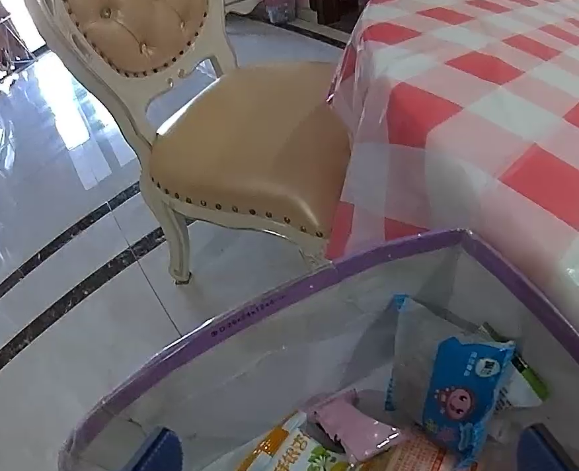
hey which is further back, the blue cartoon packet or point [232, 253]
point [232, 253]
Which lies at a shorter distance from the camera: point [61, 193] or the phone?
No phone in view, so I can't say.
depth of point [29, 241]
1523 mm
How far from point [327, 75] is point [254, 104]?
188 mm
